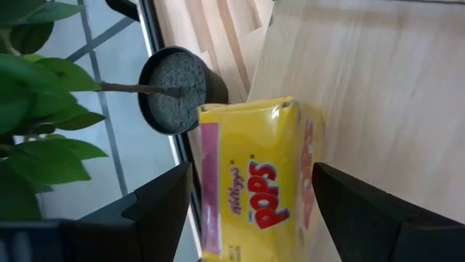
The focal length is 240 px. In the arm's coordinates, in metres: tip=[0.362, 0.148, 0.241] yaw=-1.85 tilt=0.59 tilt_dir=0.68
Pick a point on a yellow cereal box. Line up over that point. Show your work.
Yellow cereal box: pixel (255, 185)
Spot straight below the gripper: (255, 174)
Error right in the image ~ 0.009 m
Error up in the image ~ 0.001 m
Image right, in the arm's axes = (cos(yaw), sin(yaw)) = (cos(-1.85), sin(-1.85)) = (-0.276, -0.961)
Image up, in the arm's axes = (-sin(yaw), cos(yaw)) = (0.961, -0.276)
Move = error right * image right + error up * image up = 0.009 * (-0.276, -0.961) + 0.001 * (0.961, -0.276) = (-0.002, -0.009) m
Goal = tip + move = (0.362, 0.148) + (-0.002, -0.009) = (0.360, 0.139) m
Distance to move = sqrt((-0.002)**2 + (-0.009)**2) = 0.009 m
Lined up before the move (within 0.02 m)? 0.009 < 0.02, so yes
